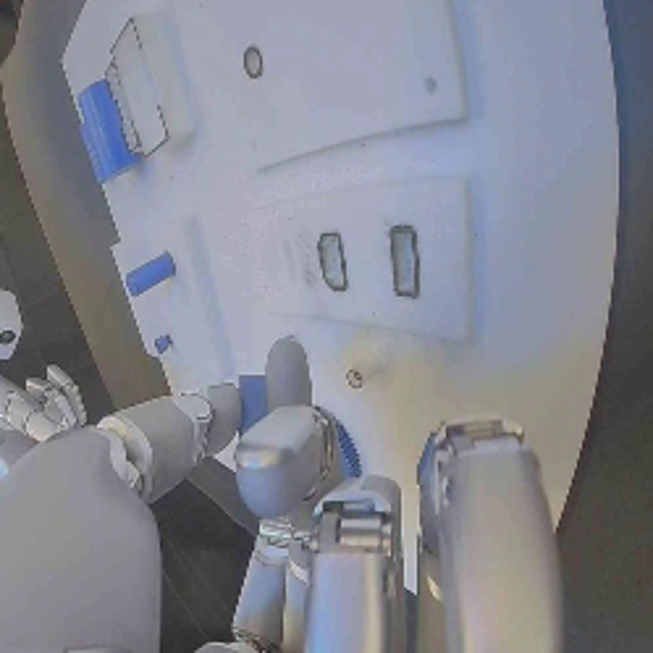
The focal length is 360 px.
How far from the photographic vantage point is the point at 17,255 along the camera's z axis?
29.91 inches

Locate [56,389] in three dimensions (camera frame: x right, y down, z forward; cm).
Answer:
(-23.8, 3.4, 25.3)

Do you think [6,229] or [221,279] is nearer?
[221,279]

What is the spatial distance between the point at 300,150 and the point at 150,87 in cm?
10.5

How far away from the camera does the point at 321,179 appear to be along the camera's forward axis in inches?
6.71

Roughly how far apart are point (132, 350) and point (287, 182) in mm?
362

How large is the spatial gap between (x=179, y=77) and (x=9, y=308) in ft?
0.781

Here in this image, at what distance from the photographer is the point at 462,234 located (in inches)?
5.21

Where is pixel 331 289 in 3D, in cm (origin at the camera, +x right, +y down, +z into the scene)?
(0.3, -1.5, 18.0)

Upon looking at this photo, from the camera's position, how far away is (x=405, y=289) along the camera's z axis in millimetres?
154

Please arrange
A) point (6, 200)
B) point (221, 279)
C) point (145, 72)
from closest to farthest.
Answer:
point (145, 72), point (221, 279), point (6, 200)

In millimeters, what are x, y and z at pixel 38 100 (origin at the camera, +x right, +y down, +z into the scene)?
(-358, -281, 360)

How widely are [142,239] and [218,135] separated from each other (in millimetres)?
123

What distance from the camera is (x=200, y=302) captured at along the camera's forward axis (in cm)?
25.3

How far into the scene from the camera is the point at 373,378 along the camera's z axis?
0.192 m

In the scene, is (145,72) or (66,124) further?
(66,124)

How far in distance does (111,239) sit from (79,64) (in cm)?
16.2

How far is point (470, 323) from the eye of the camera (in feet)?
0.475

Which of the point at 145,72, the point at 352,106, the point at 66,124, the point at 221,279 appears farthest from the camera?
the point at 66,124

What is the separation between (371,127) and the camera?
13.9cm

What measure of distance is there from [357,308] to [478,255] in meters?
0.059

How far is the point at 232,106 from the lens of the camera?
0.592 ft

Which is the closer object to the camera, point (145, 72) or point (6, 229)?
point (145, 72)
